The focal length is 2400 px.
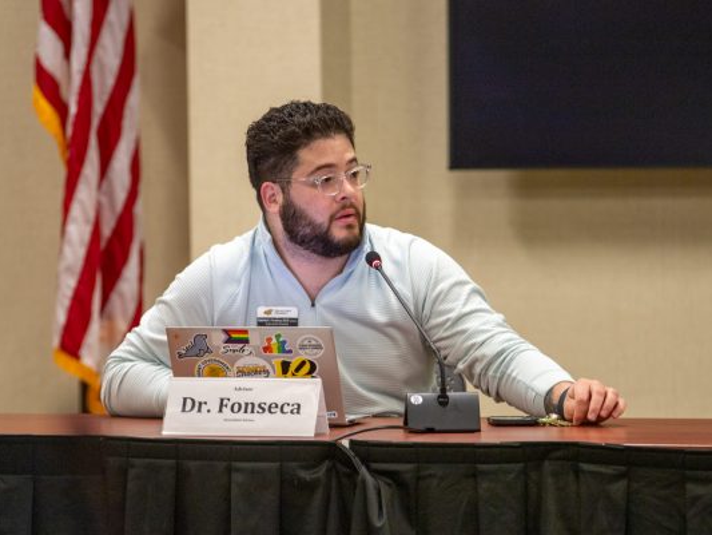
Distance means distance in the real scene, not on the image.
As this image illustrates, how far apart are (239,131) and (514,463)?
15.4ft

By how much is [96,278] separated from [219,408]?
4.19m

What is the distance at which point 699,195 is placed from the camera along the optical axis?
935 cm

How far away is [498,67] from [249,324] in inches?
122

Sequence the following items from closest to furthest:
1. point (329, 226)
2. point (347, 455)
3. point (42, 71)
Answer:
1. point (347, 455)
2. point (329, 226)
3. point (42, 71)

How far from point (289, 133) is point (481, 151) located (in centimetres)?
300

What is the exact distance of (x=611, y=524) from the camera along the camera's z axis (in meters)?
4.32

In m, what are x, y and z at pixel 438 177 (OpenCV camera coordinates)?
(0.33, -0.36, 9.58)

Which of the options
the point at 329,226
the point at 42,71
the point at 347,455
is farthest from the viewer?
the point at 42,71

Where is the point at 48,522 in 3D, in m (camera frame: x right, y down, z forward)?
(-0.62, 0.51, 4.82)

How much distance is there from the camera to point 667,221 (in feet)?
30.8

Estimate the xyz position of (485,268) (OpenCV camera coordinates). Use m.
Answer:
(0.51, 0.00, 9.53)

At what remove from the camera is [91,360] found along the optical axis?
9.08m

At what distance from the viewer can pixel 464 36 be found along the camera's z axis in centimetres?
914

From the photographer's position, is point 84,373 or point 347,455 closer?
point 347,455

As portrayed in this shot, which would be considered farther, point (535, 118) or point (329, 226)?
point (535, 118)

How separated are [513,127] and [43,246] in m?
2.12

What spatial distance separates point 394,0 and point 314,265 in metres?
3.43

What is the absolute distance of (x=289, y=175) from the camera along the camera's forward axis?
6304mm

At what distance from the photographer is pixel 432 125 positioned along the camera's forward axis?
378 inches

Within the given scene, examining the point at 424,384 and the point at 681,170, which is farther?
the point at 681,170

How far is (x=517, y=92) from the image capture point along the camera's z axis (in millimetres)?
9165

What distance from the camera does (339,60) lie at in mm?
9398
